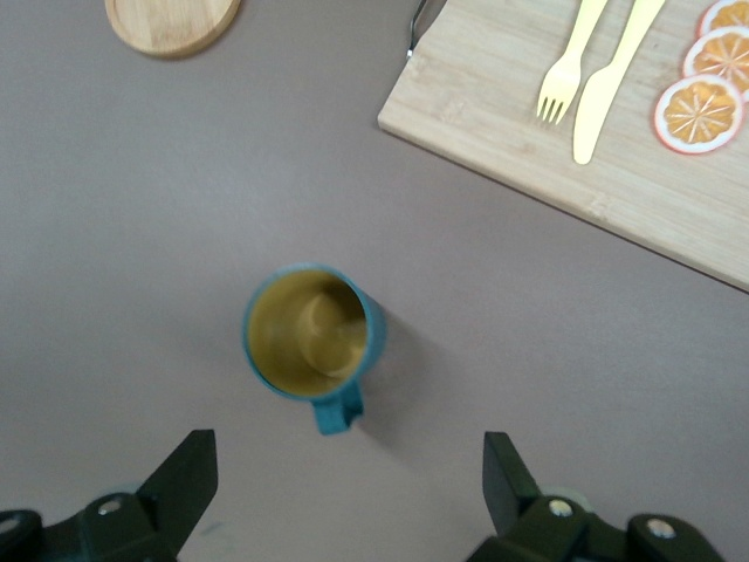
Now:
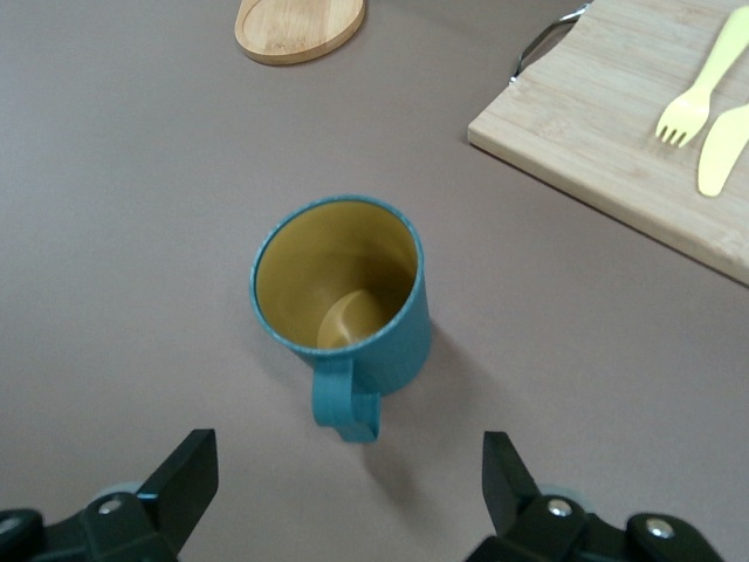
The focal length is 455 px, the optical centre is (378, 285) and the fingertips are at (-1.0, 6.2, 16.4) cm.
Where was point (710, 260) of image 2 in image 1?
[587, 218]
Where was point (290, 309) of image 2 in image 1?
[274, 346]
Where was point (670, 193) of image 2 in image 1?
[552, 165]
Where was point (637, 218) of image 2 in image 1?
[529, 190]
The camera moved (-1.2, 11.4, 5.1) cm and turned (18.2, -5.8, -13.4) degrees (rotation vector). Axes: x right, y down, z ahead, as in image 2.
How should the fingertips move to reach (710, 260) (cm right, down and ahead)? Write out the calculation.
Same point in image 1: (587, 218)
Lens distortion: small
Corrected for the turn = (587, 218) rotated by (-18.2, 5.8, 13.4) degrees = (644, 423)
Parallax in y = 423 - 260 = 163 px
Pixels from centre = 423 - 285 = 138 px
Depth = (focal length * move down - pixels from centre * move ahead) / parallax = (455 * 11.4 - 138 * 5.1) / 163 = (5187 - 703.8) / 163 = 4483.2 / 163 = 27.5 cm
Right of the camera: about 20.4 cm
Down from the camera: about -1.6 cm
Offset = (right, down, depth) - fingertips = (20.4, -1.6, 27.5) - (-1.0, 6.2, 16.4) = (21.4, -7.8, 11.1) cm
If I closed now, would that point be between the fingertips? no
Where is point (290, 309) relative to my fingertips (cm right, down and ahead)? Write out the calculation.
Same point in image 1: (274, 346)
Lens distortion: small
Corrected for the turn = (274, 346) rotated by (-18.2, 5.8, 13.4) degrees = (285, 477)
Parallax in y = 477 - 309 = 168 px
Pixels from centre = 477 - 285 = 192 px
Depth = (focal length * move down - pixels from centre * move ahead) / parallax = (455 * 11.4 - 192 * 5.1) / 168 = (5187 - 979.2) / 168 = 4207.8 / 168 = 25.0 cm
Right of the camera = (x - centre x) * depth / focal length = (290 - 378) * 25.0 / 455 = -4.8 cm
Down from the camera = (y - centre y) * depth / focal length = (309 - 285) * 25.0 / 455 = 1.3 cm
Offset = (right, down, depth) - fingertips = (-4.8, 1.3, 25.0) - (-1.0, 6.2, 16.4) = (-3.8, -4.9, 8.6) cm
If I closed now, would that point be between the fingertips? no
